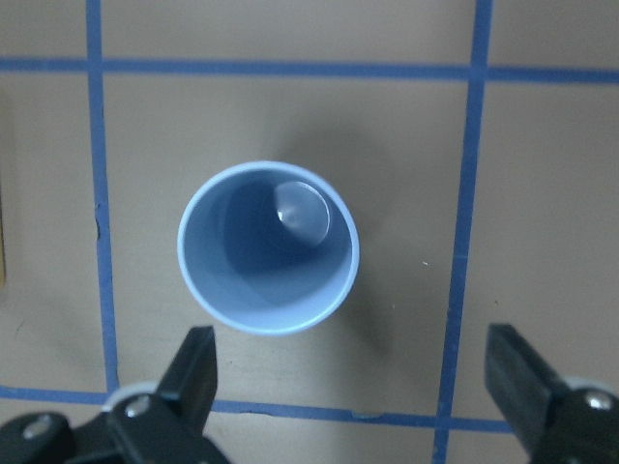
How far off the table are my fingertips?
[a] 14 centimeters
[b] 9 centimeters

a

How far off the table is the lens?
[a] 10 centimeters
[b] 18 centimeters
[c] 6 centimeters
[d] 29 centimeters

d

